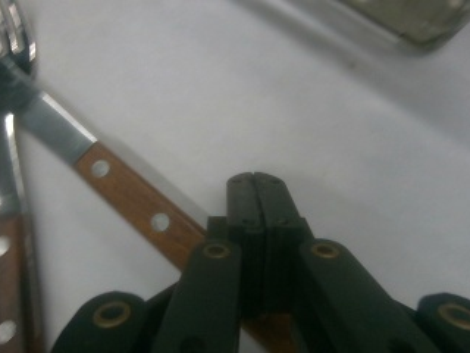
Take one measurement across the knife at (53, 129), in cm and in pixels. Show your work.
Physical size ≈ 1.4 cm
Endpoints: (43, 142), (68, 113)
Size in the image = √((68 - 43)² + (142 - 113)²) = 38 px
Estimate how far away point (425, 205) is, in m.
0.108
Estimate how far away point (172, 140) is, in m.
0.118
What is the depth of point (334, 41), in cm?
12.1
